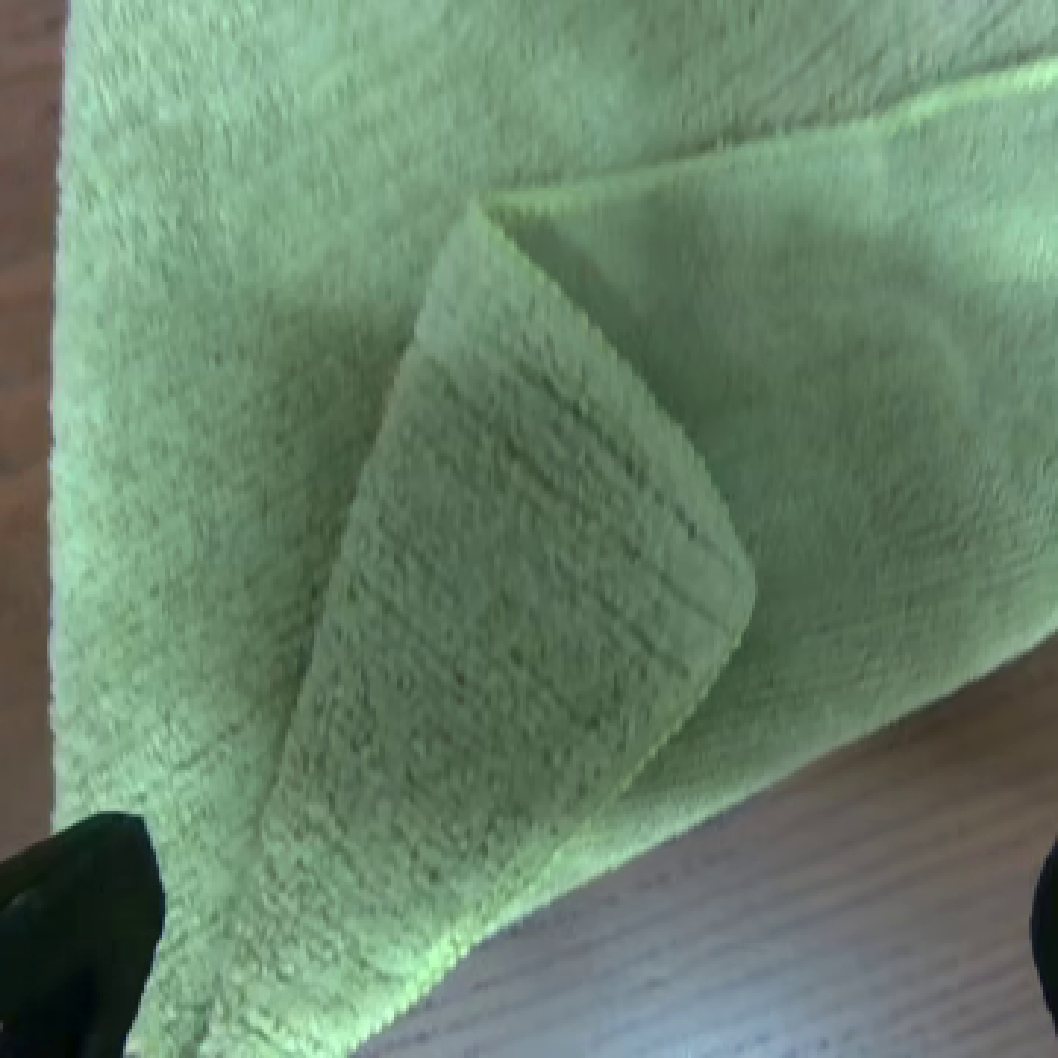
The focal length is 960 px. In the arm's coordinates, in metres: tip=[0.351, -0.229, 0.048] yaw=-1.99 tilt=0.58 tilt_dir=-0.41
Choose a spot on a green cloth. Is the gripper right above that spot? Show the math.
Green cloth: at (677, 351)
Where the gripper would land: (583, 794)
Gap right in the image: about 0.015 m
Gap up in the image: about 0.069 m
Image right, in the arm's axes = (cos(yaw), sin(yaw)) = (cos(-1.99), sin(-1.99)) = (-0.407, -0.913)
Image up, in the arm's axes = (-sin(yaw), cos(yaw)) = (0.913, -0.407)
Move = gap right * image right + gap up * image up = 0.015 * (-0.407, -0.913) + 0.069 * (0.913, -0.407) = (0.057, -0.042) m
New position = tip + move = (0.351, -0.229) + (0.057, -0.042) = (0.408, -0.271) m
Distance to move = sqrt(0.057^2 + (-0.042)^2) = 0.071 m
Lined up (within 0.02 m)? 0.071 >= 0.02, so no
